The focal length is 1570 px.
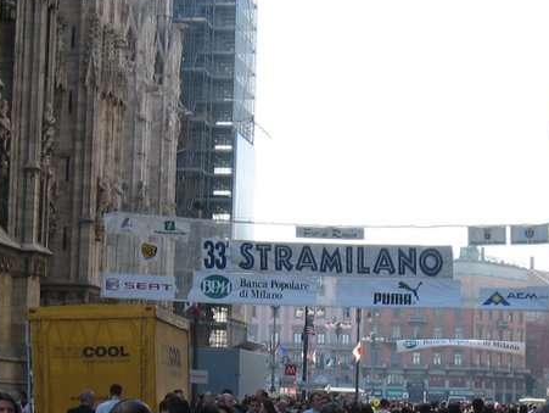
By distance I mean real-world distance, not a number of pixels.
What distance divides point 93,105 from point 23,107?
8.43 meters

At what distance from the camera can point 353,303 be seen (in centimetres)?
3181

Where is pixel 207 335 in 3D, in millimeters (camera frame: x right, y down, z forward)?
(-3214, 6192, 75063)

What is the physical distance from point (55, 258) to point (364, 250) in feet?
46.9

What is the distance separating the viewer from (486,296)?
106 ft

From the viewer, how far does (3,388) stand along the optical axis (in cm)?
3085

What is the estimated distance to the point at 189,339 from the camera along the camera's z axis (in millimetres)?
32139

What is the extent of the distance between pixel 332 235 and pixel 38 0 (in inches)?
371

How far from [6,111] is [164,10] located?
3902cm

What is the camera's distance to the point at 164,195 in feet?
224

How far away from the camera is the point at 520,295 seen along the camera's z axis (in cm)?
3217

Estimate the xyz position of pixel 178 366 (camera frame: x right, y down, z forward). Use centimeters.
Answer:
(-186, 308, 3019)

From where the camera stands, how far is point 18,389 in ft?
108

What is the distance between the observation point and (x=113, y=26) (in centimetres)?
4754

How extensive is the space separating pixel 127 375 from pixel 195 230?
763cm

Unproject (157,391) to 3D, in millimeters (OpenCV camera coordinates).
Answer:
(-2024, 3201, 27028)

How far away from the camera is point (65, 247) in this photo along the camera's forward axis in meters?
44.4
